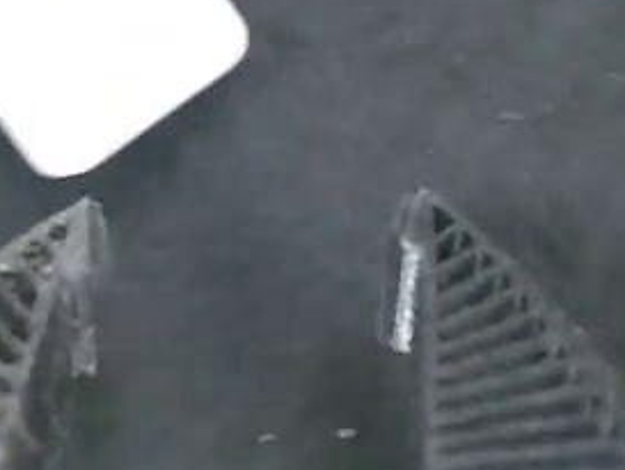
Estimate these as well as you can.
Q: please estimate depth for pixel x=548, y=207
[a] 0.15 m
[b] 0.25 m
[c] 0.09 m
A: a
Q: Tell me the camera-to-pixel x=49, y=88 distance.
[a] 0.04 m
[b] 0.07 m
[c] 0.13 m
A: c
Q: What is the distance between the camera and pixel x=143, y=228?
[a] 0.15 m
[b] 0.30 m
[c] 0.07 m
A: a
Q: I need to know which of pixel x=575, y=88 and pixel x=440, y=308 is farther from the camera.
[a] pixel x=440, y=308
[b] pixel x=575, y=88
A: b
